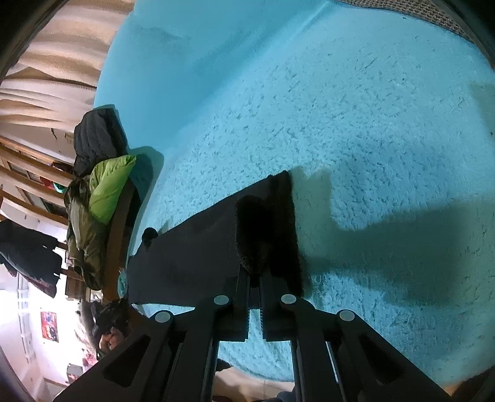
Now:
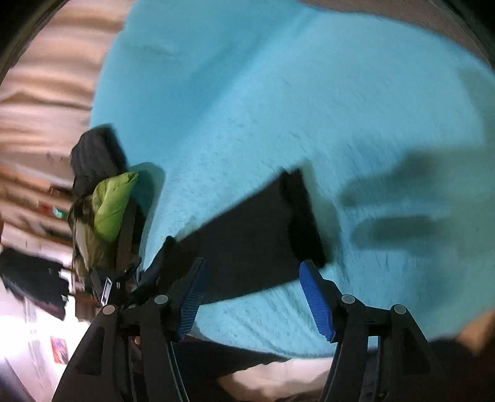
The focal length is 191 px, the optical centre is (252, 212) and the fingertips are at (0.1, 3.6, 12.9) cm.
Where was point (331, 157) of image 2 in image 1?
[324, 163]
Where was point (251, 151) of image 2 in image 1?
[242, 147]
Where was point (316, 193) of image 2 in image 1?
[301, 202]
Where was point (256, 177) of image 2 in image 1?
[242, 176]
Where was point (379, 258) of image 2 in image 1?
[365, 300]
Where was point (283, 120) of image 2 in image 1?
[281, 116]
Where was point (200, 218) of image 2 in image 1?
[184, 212]
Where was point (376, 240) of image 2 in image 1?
[364, 274]
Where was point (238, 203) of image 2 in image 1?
[221, 201]
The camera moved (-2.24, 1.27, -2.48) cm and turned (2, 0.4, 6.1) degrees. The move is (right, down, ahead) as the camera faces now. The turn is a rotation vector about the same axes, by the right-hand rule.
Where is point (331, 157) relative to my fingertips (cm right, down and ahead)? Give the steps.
Match in image 1: (324, 163)
Lens distortion: too large to triangulate
Estimated depth ≈ 17.0 cm
Right of the camera ≈ 7.7 cm
Down from the camera ≈ -5.4 cm
Offset = (right, down, depth) − fingertips = (7.7, -5.4, 17.0) − (0.1, 3.6, 12.9) = (7.6, -9.0, 4.1) cm
Between the fingers? no
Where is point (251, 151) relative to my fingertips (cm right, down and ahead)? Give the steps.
Match in image 1: (242, 147)
Lens distortion: small
With the camera's turn undone = (242, 147) rotated by (-2, -0.4, -6.1) degrees = (234, 156)
Disparity in x = 234 − 251 = -17 px
Pixels from centre = 234 − 252 = -18 px
Depth = (focal length × move right − pixels from centre × move ahead) / disparity = (191 × (-2.24) − (-18) × (-2.48)) / (-17) = (-427.84 − 44.64) / (-17) = -472.48 / (-17) = 27.8 cm
Right of the camera ≈ -0.2 cm
Down from the camera ≈ -9.2 cm
Offset = (right, down, depth) − fingertips = (-0.2, -9.2, 27.8) − (0.1, 3.6, 12.9) = (-0.3, -12.8, 14.9) cm
Between the fingers? no
